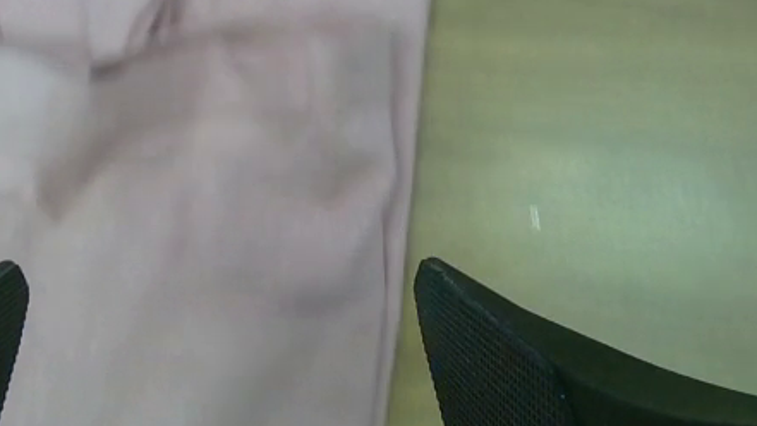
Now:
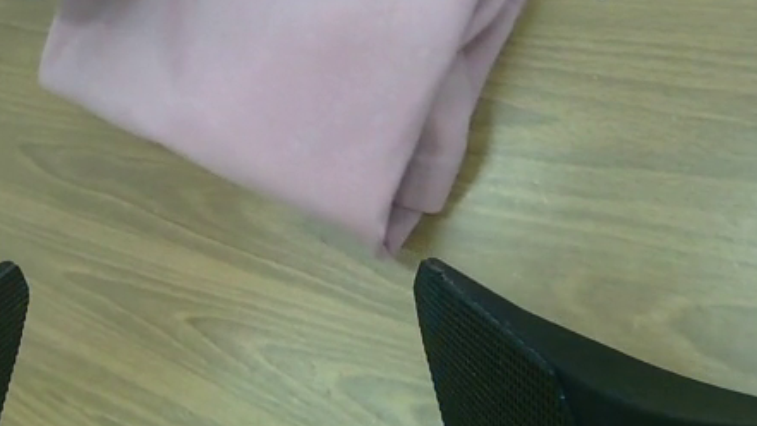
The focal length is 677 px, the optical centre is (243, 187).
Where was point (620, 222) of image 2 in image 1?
out of view
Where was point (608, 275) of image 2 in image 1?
out of view
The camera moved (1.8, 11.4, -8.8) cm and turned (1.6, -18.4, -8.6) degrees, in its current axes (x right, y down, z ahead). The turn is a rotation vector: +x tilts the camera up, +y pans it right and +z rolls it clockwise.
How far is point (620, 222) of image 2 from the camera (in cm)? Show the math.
Same point in image 1: out of view, so can't triangulate
Estimated depth ~ 25.9 cm
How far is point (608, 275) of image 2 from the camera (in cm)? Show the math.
Same point in image 1: out of view, so can't triangulate
Estimated depth ~ 25.9 cm
